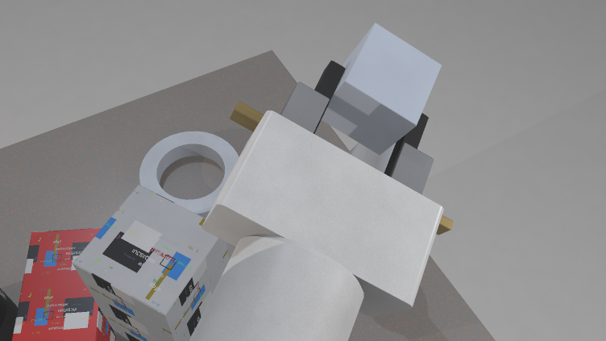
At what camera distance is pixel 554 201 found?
1.775m

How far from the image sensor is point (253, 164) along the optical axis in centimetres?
26.7

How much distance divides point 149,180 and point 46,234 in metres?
0.130

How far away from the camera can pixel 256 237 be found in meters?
0.264

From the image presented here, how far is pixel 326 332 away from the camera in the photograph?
24.6 cm

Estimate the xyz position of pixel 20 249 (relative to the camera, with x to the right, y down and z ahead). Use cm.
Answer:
(-29.7, 8.3, 59.8)

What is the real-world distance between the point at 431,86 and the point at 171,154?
1.338 feet

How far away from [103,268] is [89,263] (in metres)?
0.010

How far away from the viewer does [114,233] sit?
0.393m

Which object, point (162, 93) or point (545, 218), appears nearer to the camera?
point (162, 93)

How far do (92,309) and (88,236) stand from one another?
73mm

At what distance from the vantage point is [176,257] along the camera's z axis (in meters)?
0.386

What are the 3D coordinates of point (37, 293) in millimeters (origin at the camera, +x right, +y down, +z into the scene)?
(-231, 107, 496)

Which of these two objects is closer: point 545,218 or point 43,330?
point 43,330

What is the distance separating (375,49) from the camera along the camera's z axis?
316 millimetres

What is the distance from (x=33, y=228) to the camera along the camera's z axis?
0.612 m

